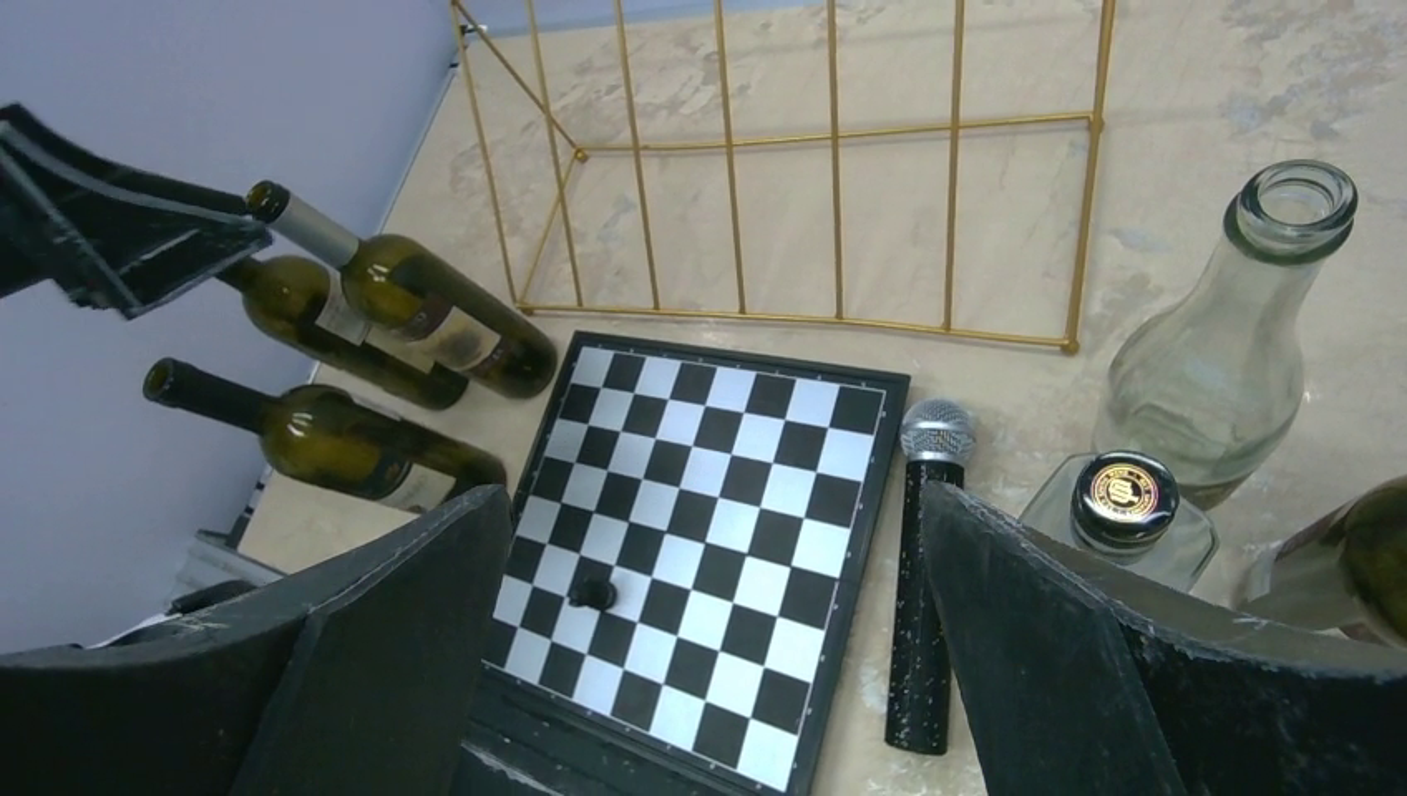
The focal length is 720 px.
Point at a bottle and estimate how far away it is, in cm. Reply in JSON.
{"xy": [407, 291], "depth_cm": 54.1}
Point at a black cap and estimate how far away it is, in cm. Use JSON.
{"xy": [1125, 498], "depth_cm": 22.3}
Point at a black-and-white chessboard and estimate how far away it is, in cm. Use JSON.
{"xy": [701, 488], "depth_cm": 56.9}
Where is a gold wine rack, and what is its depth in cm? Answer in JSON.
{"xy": [578, 153], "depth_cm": 78.9}
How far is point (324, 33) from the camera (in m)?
0.847
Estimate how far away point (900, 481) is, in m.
0.517
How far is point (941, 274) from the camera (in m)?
0.573
